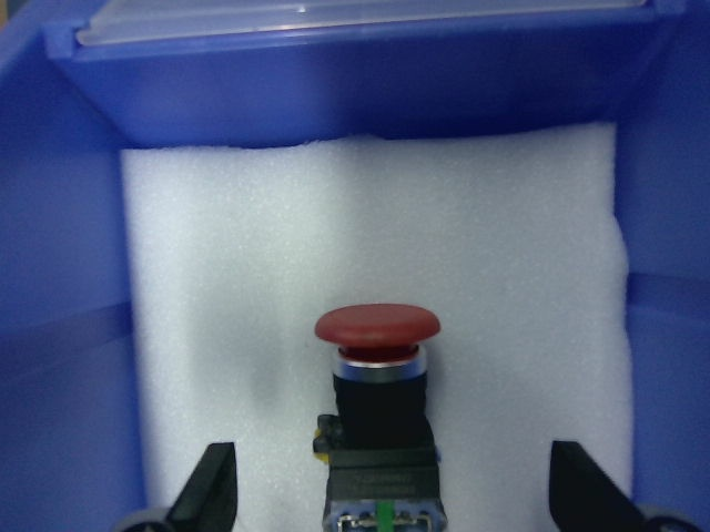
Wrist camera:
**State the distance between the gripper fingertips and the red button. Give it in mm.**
42mm

